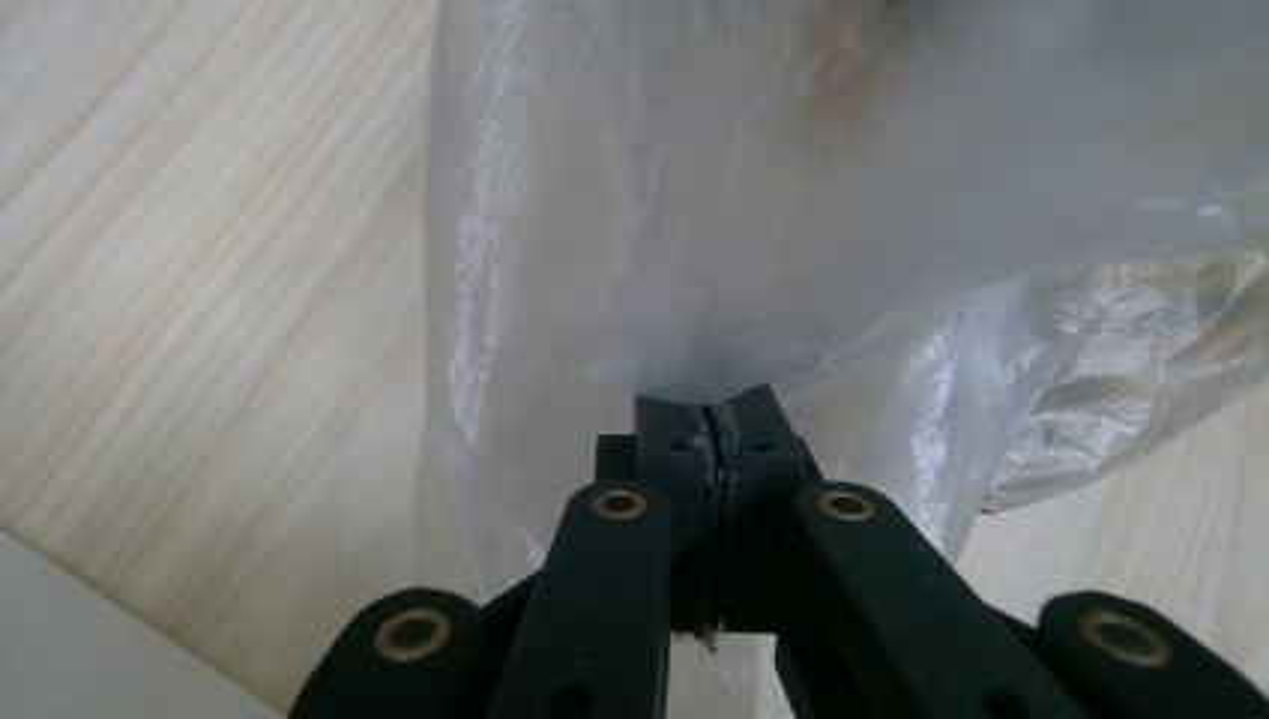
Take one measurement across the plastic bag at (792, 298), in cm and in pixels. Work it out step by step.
True size ≈ 17.1 cm
Endpoints: (429, 298), (1129, 298)
Size in the image = 1129 - 429 = 700 px
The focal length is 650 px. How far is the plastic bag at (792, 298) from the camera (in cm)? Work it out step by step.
Depth = focal length * true size / size in the image = 650 * 17.1 / 700 = 15.9 cm
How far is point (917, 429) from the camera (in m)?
0.143
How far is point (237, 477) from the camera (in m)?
0.147
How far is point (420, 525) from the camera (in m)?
0.146
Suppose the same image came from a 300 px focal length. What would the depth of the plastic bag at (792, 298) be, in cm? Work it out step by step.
Depth = focal length * true size / size in the image = 300 * 17.1 / 700 = 7.3 cm
